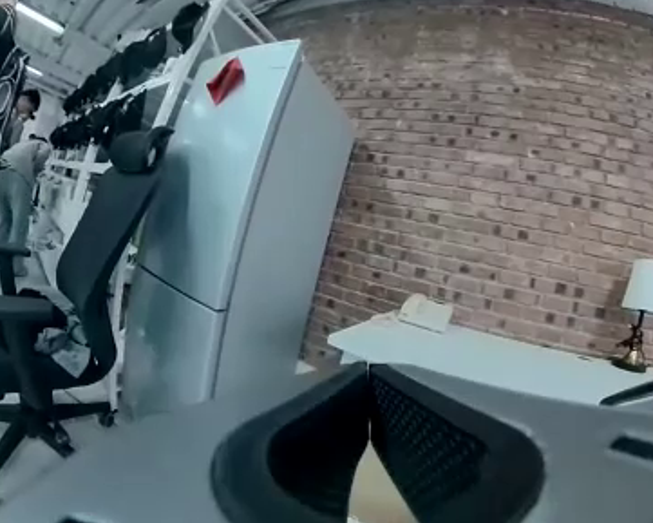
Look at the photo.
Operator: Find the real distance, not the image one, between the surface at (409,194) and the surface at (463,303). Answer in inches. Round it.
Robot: 20
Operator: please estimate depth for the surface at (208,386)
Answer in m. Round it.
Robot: 0.76
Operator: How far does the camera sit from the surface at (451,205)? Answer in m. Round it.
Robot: 1.01
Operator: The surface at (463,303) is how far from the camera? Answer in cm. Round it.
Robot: 97
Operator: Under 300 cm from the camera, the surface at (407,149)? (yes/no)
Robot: yes
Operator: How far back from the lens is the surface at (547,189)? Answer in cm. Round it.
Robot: 83
